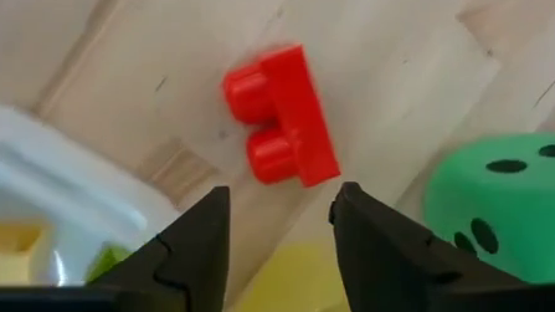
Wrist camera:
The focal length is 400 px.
Shifting my gaze from the green block at (532,194) to the small red two-stud plastic block at (270,91) in this shot, do my eyes move left or right?
Answer:
left
Turn the image a quarter turn counterclockwise. Which of the green block at (532,194) or the small red two-stud plastic block at (270,91) would then be further left?
Answer:
the small red two-stud plastic block
Poking the small red two-stud plastic block at (270,91) so it drifts toward the green block at (532,194): right or left side, as the camera sees it?
Answer:
left
